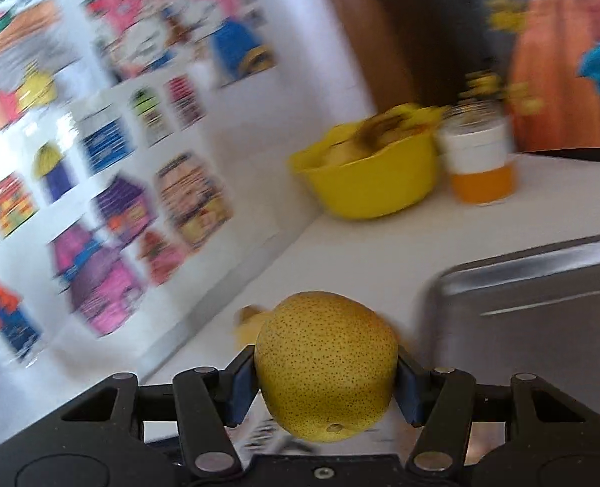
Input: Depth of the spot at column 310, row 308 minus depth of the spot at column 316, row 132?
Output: Close to -45.2 cm.
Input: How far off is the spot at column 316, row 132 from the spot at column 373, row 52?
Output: Approximately 15.6 cm.
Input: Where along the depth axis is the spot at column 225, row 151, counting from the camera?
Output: The camera is 44.4 cm from the spot at column 225, row 151.
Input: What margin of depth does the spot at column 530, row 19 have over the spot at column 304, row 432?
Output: By about 38.0 cm.
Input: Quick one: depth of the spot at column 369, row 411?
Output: Roughly 10.3 cm from the viewpoint.
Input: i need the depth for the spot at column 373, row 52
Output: About 49.7 cm.
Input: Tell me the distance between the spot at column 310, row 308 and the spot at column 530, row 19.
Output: It's about 69.7 cm.
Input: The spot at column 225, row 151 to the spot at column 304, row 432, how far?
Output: I get 39.0 cm.
